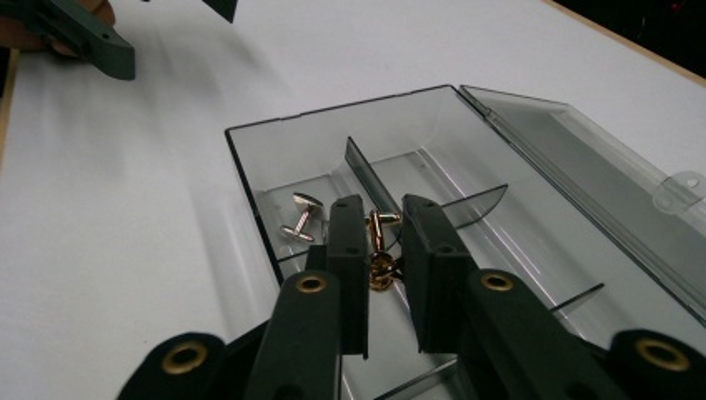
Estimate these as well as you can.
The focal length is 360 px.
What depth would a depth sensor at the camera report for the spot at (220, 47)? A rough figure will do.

About 0.29 meters.

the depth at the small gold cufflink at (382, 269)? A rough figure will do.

About 0.09 meters.

